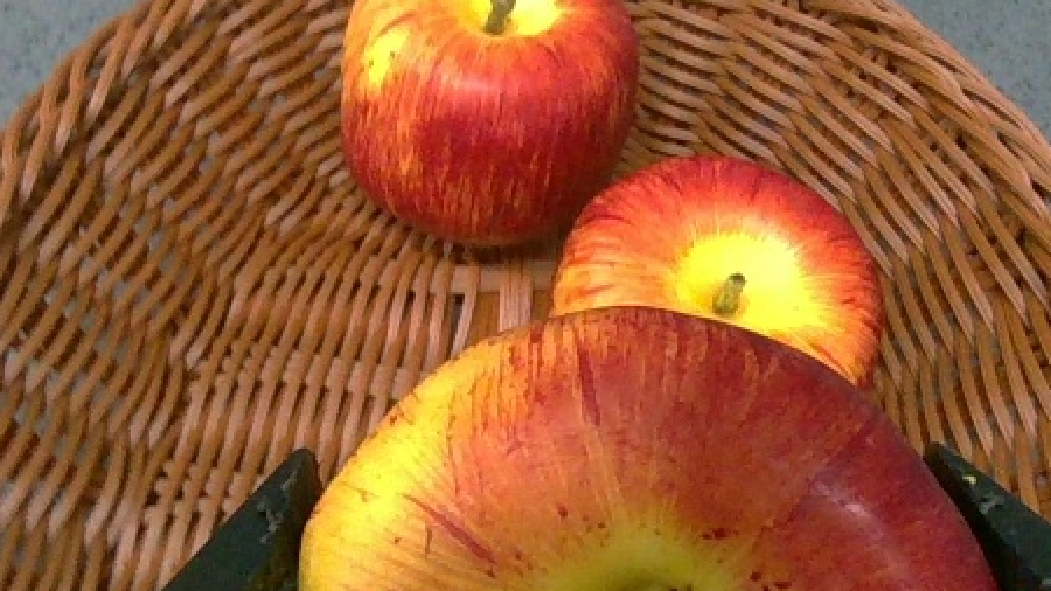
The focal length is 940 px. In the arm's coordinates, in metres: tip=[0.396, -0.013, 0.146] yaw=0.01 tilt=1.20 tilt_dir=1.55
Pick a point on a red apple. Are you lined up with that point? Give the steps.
Red apple: pixel (636, 463)
Where the gripper would land, going straight down: (598, 462)
Error right in the image ≈ -0.001 m
Error up in the image ≈ -0.012 m
Image right, in the arm's axes = (cos(yaw), sin(yaw)) = (cos(0.01), sin(0.01)) = (1.000, 0.010)
Image up, in the arm's axes = (-sin(yaw), cos(yaw)) = (-0.010, 1.000)
Move = error right · image right + error up · image up = -0.001 · (1.000, 0.010) + (-0.012) · (-0.010, 1.000) = (-0.001, -0.012) m
Goal = tip + move = (0.396, -0.013) + (-0.001, -0.012) = (0.395, -0.025) m
Length of the move = √((-0.001)² + (-0.012)²) = 0.012 m
Lined up (within 0.02 m)? 0.012 < 0.02, so yes
